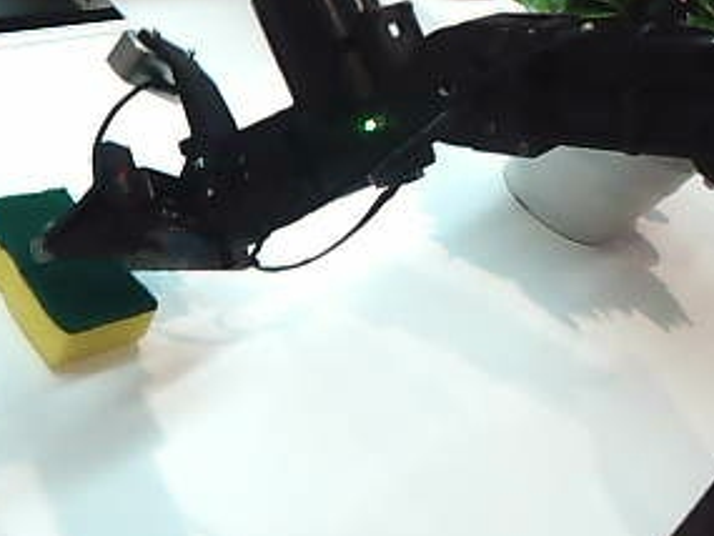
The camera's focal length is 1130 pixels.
estimated depth of pixel (341, 351)	755 mm
pixel (229, 249) depth value	643 mm
pixel (554, 497) observed depth	764 mm
lens-to-pixel (339, 534) distance	638 mm
pixel (399, 76) depth	549 mm
lens-to-pixel (141, 284) distance	650 mm
pixel (266, 21) camera range	576 mm
